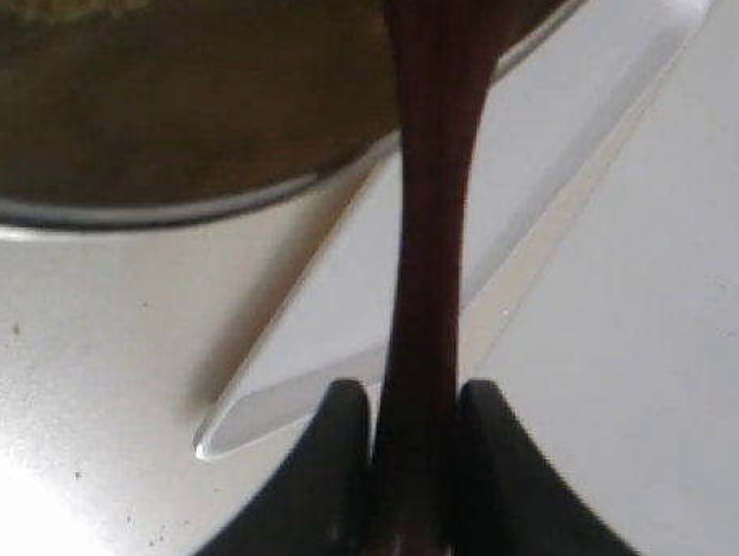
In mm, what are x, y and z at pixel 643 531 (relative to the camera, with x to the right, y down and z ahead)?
(213, 196, 624)

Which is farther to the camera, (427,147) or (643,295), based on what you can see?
(643,295)

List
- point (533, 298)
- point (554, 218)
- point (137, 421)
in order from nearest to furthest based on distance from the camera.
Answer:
point (137, 421), point (554, 218), point (533, 298)

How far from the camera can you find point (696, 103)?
43.6cm

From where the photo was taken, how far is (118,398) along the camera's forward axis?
0.865 ft

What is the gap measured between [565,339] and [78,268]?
18.20 inches

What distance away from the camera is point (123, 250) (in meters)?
0.206

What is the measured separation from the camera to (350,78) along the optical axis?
109 millimetres

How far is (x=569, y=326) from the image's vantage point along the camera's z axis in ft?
1.946

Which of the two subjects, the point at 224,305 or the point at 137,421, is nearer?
the point at 224,305

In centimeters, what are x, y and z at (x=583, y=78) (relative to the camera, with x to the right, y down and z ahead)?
(9.5, -8.8, 34.2)

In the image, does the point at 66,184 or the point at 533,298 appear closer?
the point at 66,184

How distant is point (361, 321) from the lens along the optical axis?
37.1cm

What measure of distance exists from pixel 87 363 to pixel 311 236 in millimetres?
81

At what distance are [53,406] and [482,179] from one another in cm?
19.3

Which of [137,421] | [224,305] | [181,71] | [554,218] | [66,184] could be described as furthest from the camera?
[554,218]

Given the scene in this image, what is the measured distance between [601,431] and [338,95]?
55.7 centimetres

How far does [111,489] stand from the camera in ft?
1.032

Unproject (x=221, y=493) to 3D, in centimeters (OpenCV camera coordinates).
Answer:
(-7.5, 10.9, 41.8)

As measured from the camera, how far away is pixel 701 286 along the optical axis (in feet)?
1.598

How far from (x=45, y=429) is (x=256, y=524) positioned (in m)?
0.188

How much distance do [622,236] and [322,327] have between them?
0.858 feet

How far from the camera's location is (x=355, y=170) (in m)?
0.108
